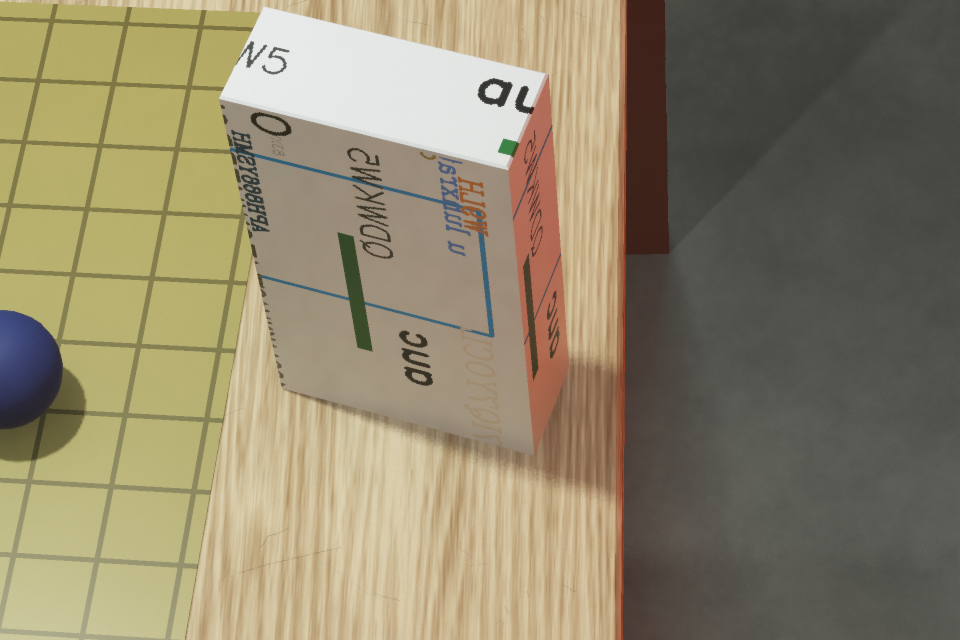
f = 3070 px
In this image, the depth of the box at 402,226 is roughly 92.9 centimetres.
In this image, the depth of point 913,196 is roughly 185.5 centimetres.
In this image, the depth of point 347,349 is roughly 100.2 centimetres.
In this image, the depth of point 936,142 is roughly 187.7 centimetres.
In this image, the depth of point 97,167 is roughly 109.5 centimetres.
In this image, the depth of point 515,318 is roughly 95.1 centimetres.
